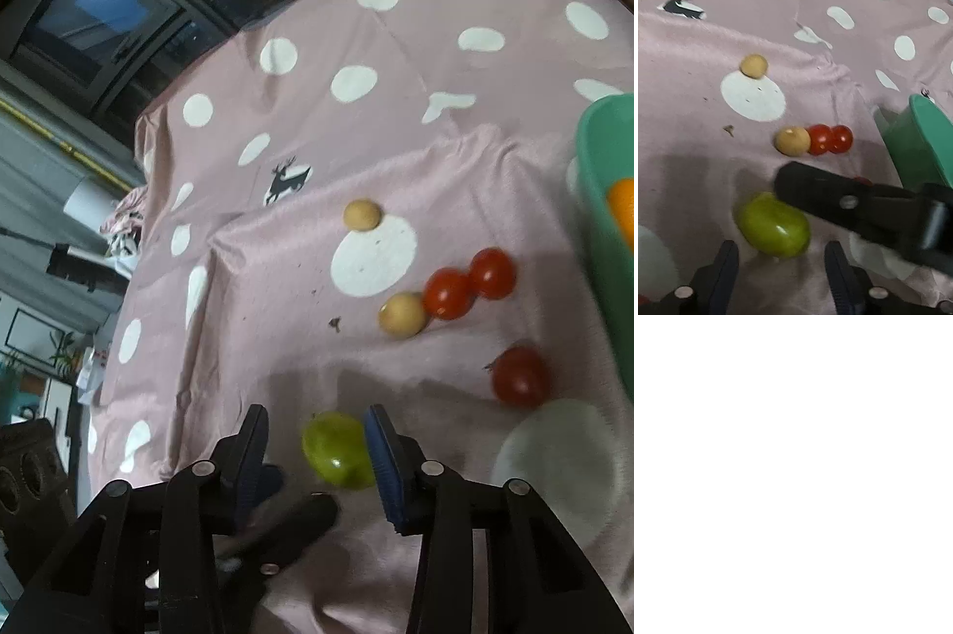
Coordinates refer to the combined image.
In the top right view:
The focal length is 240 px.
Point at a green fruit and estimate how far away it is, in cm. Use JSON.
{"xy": [774, 226], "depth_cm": 13.0}
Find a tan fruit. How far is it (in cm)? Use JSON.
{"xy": [792, 141], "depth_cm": 18.6}
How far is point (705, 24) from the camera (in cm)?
18.6
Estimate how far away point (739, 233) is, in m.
0.151
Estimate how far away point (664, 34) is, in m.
0.172
